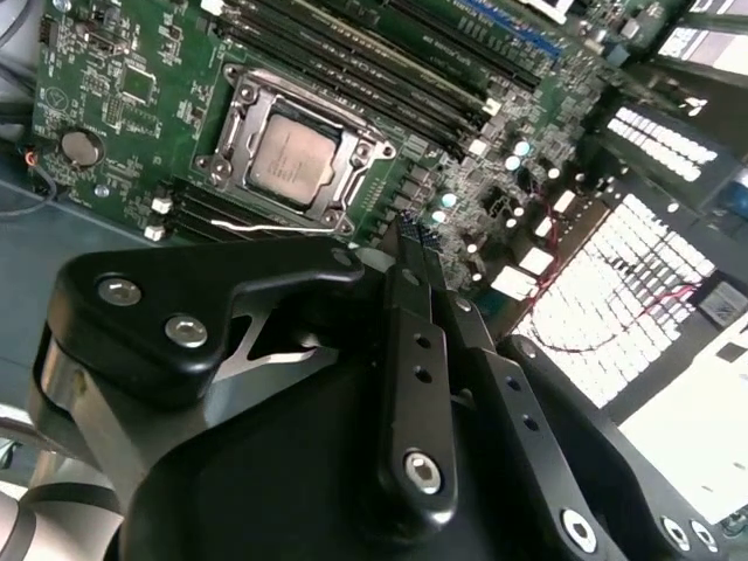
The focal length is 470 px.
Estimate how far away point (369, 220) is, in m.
0.29
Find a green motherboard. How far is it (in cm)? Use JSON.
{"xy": [323, 116], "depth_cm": 25.4}
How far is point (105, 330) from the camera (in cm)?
6.7
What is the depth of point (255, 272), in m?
0.09
